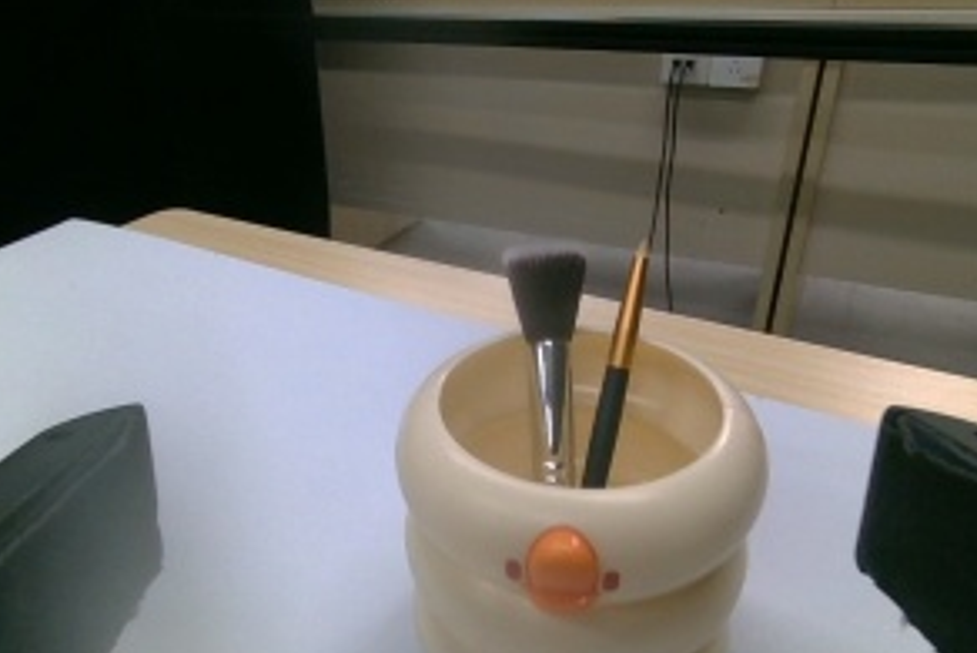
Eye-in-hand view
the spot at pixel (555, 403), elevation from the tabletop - 3.5 in
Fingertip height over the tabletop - 5.8 in
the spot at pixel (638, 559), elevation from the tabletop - 3.4 in
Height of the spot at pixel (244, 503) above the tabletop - 0.0 in
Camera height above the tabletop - 8.5 in
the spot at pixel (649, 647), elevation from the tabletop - 2.0 in
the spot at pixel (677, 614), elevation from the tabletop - 2.3 in
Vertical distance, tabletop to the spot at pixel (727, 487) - 3.6 in
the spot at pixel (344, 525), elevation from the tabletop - 0.0 in
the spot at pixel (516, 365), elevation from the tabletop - 3.6 in
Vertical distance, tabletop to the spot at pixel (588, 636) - 2.2 in
